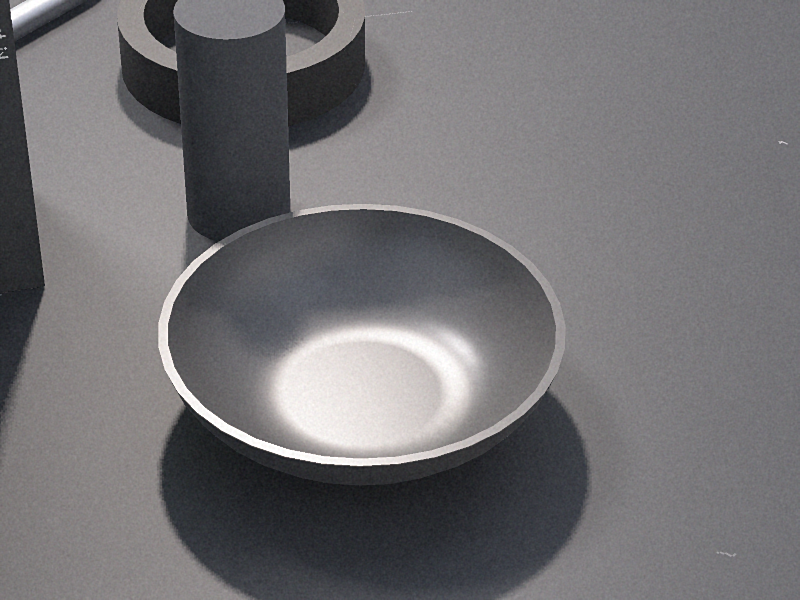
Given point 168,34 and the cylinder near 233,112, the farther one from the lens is point 168,34.
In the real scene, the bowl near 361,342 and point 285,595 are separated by 11.1 centimeters, point to point.
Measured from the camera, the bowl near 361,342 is 67.9 centimeters away.
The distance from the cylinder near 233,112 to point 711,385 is 18.3 centimeters.
